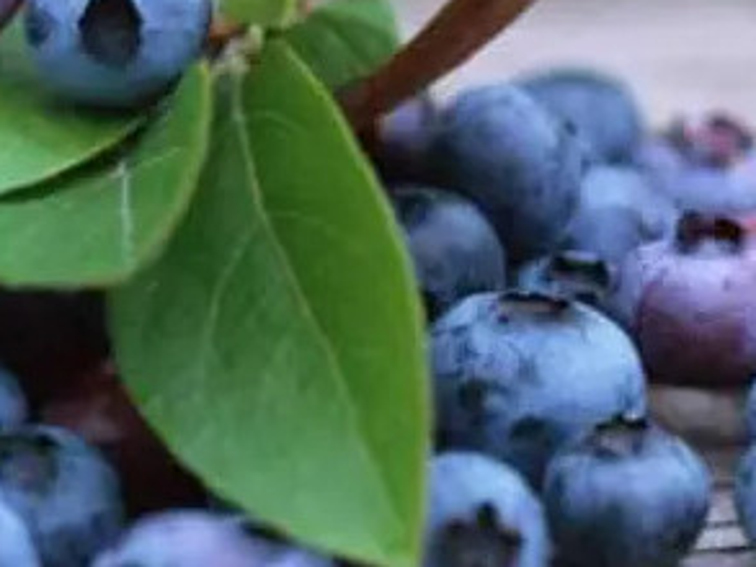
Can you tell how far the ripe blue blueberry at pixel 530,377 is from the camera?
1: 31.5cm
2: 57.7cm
1
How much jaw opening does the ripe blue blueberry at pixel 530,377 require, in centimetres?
1.5cm
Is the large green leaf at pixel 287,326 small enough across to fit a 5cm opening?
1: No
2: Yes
2
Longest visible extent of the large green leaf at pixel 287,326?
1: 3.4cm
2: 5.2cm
1
